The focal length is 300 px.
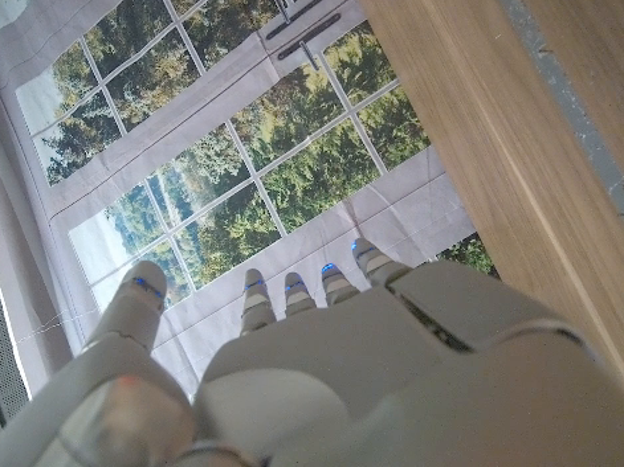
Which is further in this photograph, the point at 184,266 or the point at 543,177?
the point at 184,266

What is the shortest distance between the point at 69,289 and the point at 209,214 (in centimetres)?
34.0

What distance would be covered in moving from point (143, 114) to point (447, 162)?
22.75 inches

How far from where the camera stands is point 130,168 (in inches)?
22.90

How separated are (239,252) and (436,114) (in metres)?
0.381

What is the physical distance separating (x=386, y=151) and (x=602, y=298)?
12.84 inches

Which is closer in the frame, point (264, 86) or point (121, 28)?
point (264, 86)

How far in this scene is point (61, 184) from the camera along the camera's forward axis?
599mm

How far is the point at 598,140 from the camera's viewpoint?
23.6 cm

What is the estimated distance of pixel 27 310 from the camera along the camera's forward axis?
0.562 metres

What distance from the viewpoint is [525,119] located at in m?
0.294

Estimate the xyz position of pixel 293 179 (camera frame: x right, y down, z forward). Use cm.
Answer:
(-3.6, -9.0, 54.1)

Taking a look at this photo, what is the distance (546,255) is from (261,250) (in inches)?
15.81

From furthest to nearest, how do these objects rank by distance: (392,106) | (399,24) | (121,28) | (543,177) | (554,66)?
(121,28) > (392,106) > (399,24) > (543,177) > (554,66)

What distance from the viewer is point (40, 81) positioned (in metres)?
0.627

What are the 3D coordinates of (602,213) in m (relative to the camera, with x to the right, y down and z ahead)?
(0.235, -0.015, 0.261)

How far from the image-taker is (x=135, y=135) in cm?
58.6

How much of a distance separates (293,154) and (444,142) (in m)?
0.246

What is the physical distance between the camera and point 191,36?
0.580 meters

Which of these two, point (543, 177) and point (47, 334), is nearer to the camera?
point (543, 177)

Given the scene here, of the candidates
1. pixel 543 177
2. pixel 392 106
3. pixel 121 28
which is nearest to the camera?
pixel 543 177

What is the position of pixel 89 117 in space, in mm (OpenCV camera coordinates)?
(-477, -229, 604)

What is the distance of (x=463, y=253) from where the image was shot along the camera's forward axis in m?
0.506
